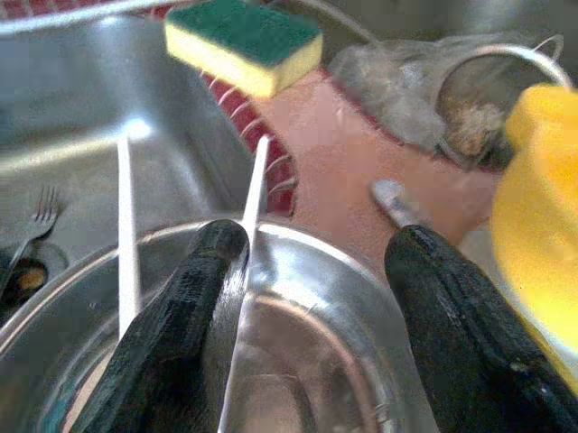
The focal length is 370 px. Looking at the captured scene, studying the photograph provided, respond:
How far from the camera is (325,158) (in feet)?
0.70

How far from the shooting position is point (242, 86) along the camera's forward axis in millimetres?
244

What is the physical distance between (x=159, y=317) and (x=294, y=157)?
16.0 centimetres

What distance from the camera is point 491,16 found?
0.50 metres

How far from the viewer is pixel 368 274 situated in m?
0.13

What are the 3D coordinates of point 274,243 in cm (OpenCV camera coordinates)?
(-0.6, 1.1, 14.6)

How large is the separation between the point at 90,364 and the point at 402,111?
15.57 inches

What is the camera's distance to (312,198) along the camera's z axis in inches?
7.67

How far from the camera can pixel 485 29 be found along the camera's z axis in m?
0.47

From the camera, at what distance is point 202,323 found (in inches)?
2.55

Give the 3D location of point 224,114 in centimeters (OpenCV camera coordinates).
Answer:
(-4.5, -6.9, 24.8)

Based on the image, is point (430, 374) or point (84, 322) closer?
point (430, 374)

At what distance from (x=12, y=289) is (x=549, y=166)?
16.11 inches

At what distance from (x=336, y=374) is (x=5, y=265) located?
343 mm

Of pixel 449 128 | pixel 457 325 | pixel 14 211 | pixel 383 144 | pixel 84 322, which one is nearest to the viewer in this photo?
pixel 457 325

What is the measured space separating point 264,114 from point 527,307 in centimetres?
18.1

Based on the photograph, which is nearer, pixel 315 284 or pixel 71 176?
pixel 315 284

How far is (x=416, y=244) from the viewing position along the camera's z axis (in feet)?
0.30

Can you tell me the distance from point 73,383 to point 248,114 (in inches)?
6.90

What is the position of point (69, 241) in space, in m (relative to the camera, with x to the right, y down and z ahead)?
(-0.219, 0.026, 0.358)

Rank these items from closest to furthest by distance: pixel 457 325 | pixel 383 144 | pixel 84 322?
1. pixel 457 325
2. pixel 84 322
3. pixel 383 144

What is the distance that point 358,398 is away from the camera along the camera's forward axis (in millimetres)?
130

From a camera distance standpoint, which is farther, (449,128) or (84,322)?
(449,128)
